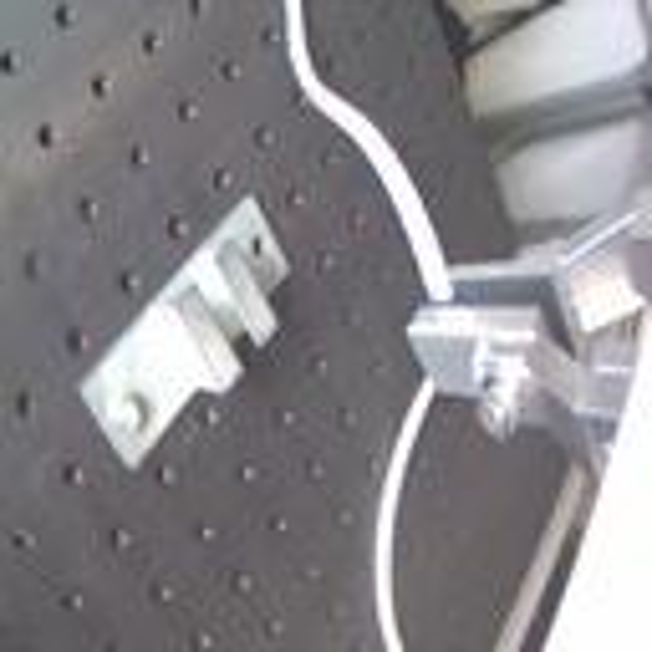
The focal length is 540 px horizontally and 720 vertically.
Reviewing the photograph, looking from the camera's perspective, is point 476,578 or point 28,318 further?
point 476,578

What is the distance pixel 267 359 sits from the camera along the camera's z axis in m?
0.221

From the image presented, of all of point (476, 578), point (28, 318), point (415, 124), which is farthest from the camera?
point (476, 578)

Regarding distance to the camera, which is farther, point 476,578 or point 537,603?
point 537,603

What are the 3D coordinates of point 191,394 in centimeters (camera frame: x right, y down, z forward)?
(-5.0, 1.8, 20.1)

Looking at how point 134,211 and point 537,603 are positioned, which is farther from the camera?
point 537,603

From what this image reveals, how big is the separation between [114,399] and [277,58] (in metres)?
0.126

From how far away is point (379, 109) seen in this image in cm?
25.8

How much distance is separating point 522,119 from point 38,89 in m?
0.932

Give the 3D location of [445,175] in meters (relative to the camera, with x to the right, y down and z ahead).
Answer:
(0.067, -0.064, 0.288)

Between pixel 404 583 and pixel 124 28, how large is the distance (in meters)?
0.235

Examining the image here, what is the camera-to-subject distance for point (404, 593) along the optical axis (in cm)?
27.1

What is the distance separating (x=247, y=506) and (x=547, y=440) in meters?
0.235

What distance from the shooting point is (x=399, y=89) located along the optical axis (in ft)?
0.876

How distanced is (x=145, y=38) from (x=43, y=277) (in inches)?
3.08

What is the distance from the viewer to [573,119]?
0.865 metres

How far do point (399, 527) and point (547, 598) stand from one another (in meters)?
0.234

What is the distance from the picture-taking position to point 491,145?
103.1 centimetres

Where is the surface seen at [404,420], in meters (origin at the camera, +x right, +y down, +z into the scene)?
(0.041, 0.034, 0.268)

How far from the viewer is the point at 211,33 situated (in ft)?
0.670

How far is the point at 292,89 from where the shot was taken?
0.748ft

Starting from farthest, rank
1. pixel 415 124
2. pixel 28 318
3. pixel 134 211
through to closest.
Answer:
pixel 415 124 → pixel 134 211 → pixel 28 318

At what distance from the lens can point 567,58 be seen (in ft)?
2.712
